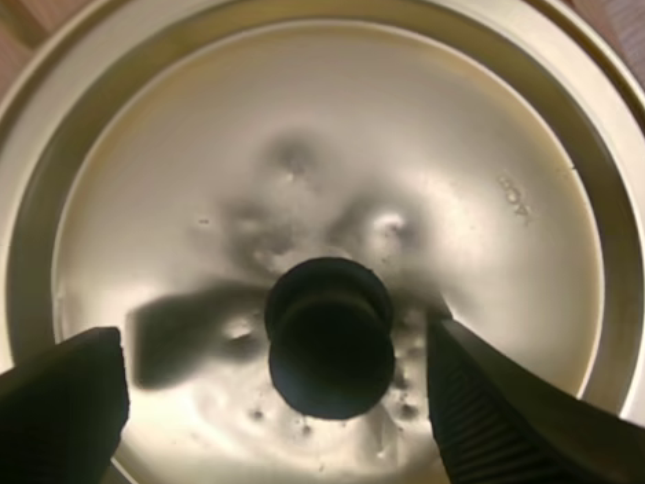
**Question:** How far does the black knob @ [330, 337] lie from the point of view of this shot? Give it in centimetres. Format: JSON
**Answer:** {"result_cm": 10}

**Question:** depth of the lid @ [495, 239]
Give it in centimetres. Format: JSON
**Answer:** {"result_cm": 12}

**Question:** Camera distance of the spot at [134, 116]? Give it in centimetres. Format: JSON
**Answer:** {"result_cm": 12}

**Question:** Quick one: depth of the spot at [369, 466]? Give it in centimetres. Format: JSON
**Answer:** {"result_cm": 13}

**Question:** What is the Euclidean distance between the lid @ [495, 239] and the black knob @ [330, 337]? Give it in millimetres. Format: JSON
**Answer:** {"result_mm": 51}

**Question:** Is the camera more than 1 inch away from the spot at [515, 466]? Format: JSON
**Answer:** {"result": true}

